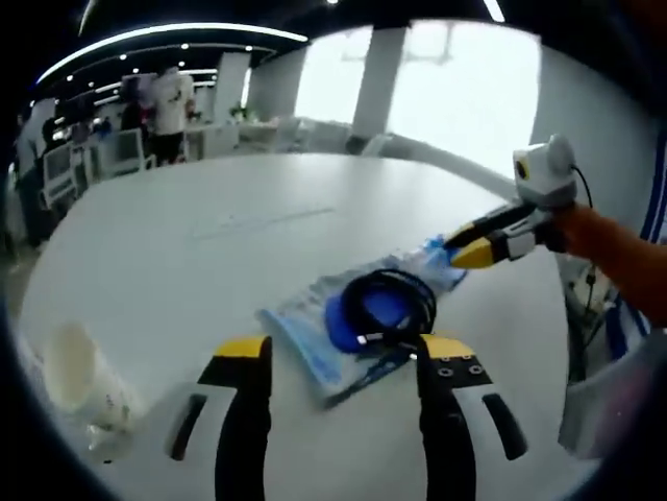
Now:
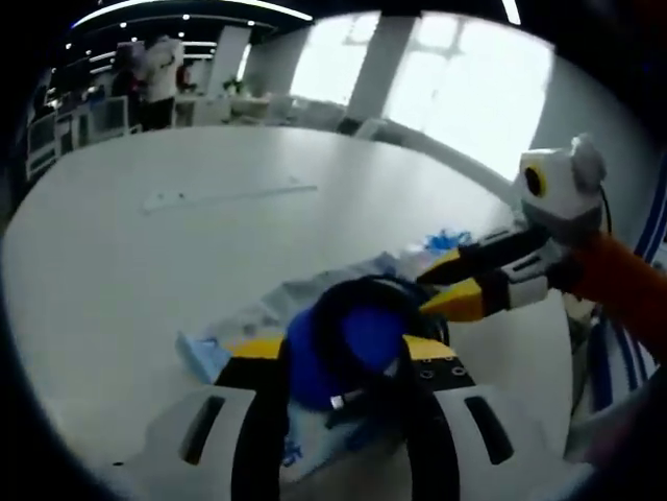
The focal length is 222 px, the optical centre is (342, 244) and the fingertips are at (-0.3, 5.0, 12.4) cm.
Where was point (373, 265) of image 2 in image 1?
[382, 264]
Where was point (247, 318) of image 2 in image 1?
[300, 299]
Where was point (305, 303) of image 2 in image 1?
[336, 289]
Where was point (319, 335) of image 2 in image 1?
[347, 305]
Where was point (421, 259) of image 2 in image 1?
[421, 257]
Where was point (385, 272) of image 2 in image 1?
[391, 268]
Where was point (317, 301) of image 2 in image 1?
[344, 288]
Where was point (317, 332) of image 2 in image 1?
[345, 303]
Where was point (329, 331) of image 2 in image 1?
[353, 303]
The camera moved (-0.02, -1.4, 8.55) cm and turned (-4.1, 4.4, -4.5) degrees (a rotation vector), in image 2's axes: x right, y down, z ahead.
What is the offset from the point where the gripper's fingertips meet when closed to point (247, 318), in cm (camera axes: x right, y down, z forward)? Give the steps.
Match in image 1: (300, 299)
Lens distortion: too large to triangulate
Depth ≈ 13.4 cm
Right of the camera ≈ -6.4 cm
Down from the camera ≈ 5.0 cm
Offset = (right, down, depth) - fingertips = (-6.4, 5.0, 13.4) - (-0.3, 5.0, 12.4) = (-6.1, 0.0, 1.0) cm
Between the fingers? no
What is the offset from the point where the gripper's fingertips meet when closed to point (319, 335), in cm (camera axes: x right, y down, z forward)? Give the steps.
Match in image 1: (347, 305)
Lens distortion: too large to triangulate
Depth ≈ 13.7 cm
Right of the camera ≈ -1.5 cm
Down from the camera ≈ 6.0 cm
Offset = (right, down, depth) - fingertips = (-1.5, 6.0, 13.7) - (-0.3, 5.0, 12.4) = (-1.2, 1.0, 1.3) cm
Between the fingers? maybe
